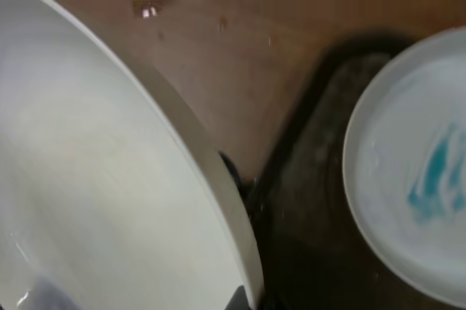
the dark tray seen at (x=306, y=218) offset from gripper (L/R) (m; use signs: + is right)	0.036
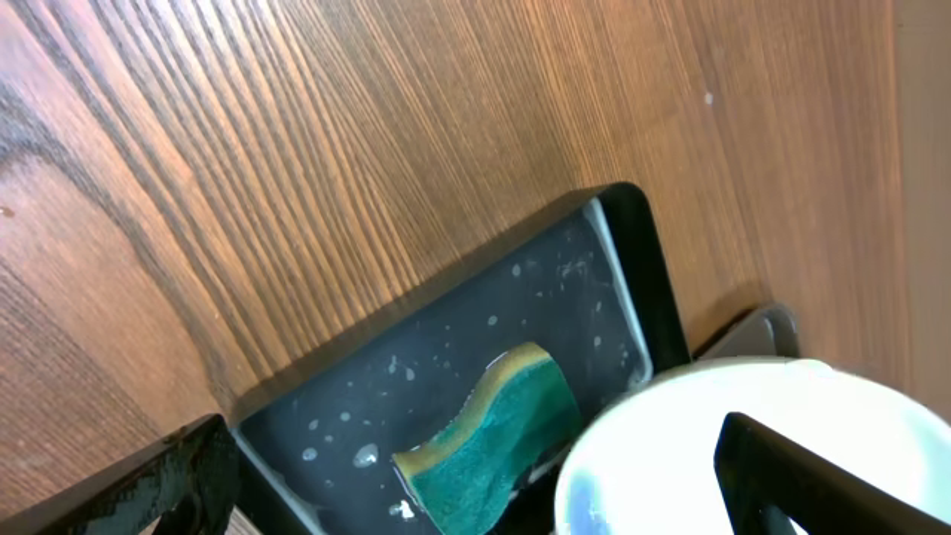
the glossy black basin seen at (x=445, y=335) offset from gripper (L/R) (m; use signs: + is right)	-0.018
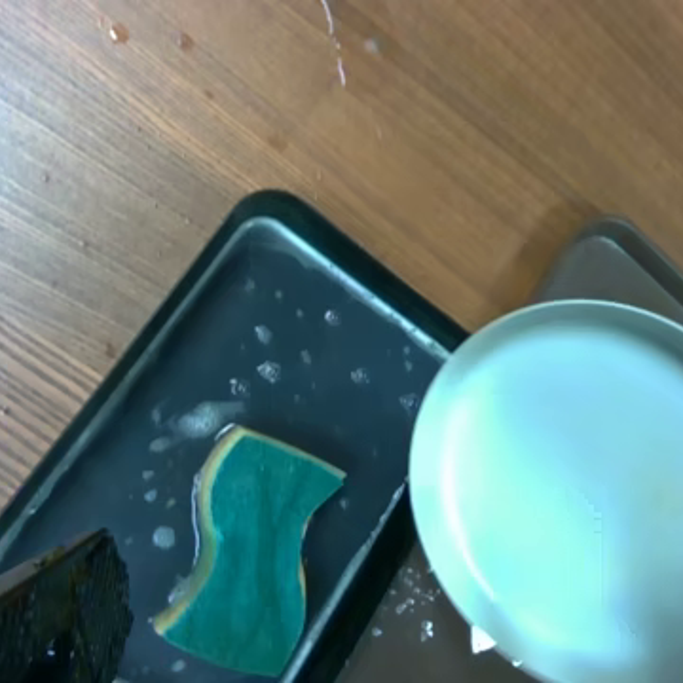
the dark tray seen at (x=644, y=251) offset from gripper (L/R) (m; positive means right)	0.158
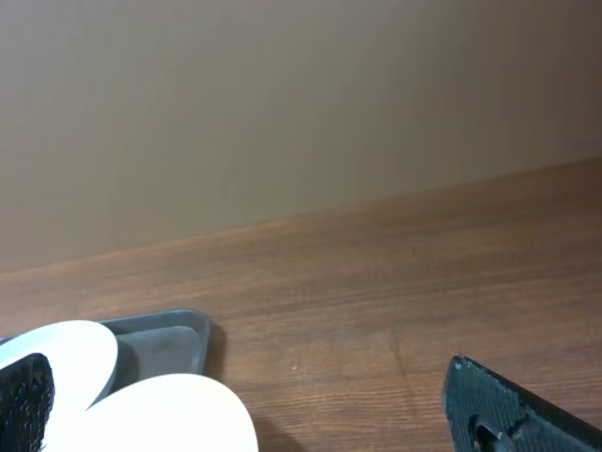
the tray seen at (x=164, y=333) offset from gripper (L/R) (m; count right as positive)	-0.090
